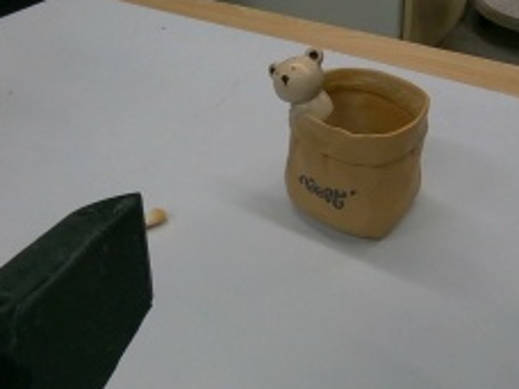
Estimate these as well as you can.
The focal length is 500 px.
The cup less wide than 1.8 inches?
no
